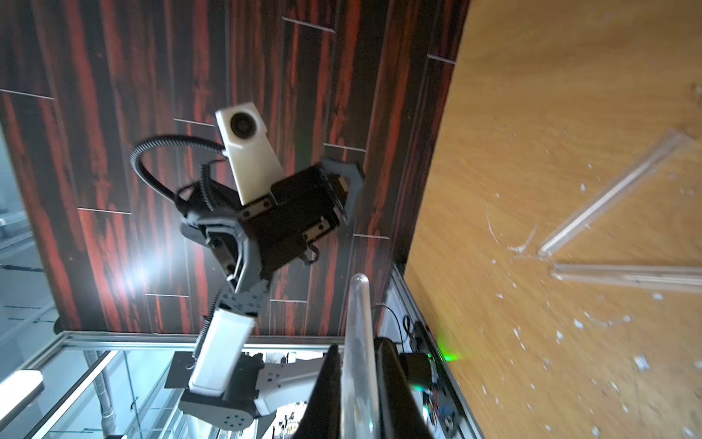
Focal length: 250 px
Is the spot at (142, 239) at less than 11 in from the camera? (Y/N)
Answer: N
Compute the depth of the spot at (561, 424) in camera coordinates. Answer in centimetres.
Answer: ~25.2 cm
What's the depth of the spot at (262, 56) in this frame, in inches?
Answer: ~21.6 in
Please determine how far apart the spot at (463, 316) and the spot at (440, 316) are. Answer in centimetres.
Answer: ~7.5 cm
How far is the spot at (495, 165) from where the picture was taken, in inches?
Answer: ~15.0 in
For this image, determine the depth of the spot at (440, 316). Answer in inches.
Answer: ~19.5 in
